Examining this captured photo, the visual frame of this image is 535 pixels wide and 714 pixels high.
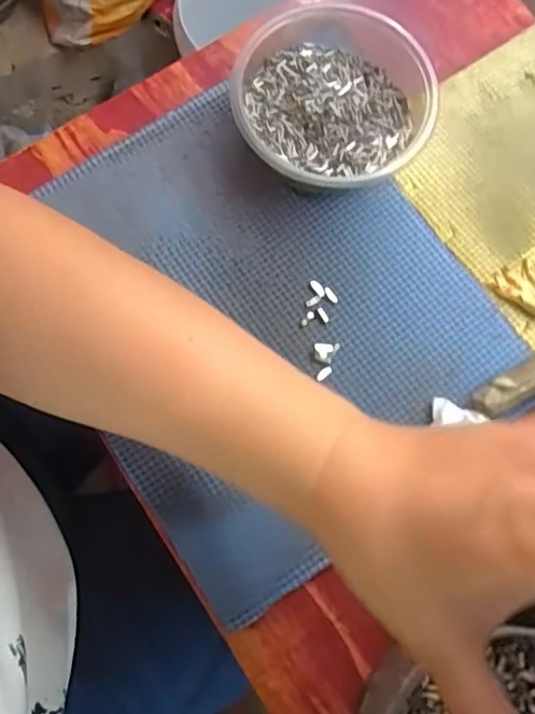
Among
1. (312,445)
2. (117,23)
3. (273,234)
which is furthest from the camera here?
(117,23)

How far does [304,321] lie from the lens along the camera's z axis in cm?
36.5

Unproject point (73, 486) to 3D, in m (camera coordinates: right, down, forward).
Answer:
(-0.188, 0.123, 0.570)

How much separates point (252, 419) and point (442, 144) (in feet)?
0.86

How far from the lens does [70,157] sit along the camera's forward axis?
38.1cm

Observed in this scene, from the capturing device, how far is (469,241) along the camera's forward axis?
39.6 centimetres

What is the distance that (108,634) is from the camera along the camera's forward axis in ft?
1.41

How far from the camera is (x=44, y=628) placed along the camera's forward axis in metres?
0.35

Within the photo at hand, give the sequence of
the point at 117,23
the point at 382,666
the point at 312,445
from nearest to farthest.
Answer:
the point at 312,445, the point at 382,666, the point at 117,23

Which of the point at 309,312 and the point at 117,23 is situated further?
the point at 117,23

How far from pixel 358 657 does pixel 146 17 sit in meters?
0.95

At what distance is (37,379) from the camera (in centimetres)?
26.3

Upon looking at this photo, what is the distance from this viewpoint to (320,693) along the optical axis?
0.33 meters

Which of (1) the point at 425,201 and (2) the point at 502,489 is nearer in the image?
(2) the point at 502,489

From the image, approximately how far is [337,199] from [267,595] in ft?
0.77

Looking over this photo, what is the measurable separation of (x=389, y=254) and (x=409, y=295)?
2.8 cm

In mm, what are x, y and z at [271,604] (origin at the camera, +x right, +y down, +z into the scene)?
(0, 132, 335)

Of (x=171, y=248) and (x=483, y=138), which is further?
(x=483, y=138)

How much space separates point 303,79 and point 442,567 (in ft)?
0.94

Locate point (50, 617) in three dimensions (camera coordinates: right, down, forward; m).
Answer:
(-0.131, 0.156, 0.356)

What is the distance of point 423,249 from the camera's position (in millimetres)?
388

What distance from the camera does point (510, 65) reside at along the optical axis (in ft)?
1.40

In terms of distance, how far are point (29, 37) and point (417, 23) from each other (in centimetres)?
78.4
